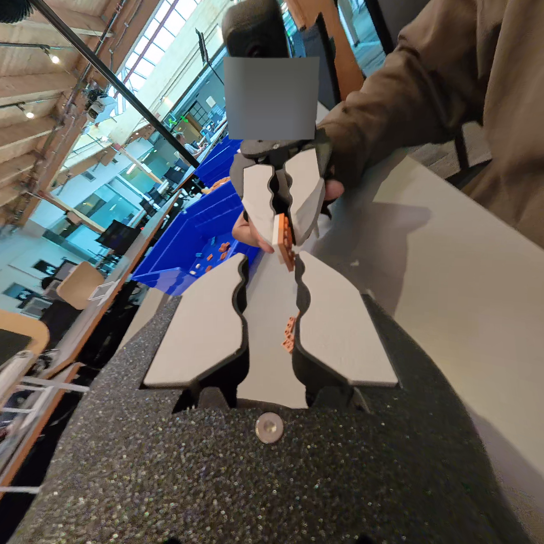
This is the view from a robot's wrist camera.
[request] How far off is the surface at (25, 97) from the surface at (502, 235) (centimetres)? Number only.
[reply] 634.0
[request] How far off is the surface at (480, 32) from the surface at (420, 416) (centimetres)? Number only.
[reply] 34.4
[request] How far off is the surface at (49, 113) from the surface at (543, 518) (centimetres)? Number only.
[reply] 756.3
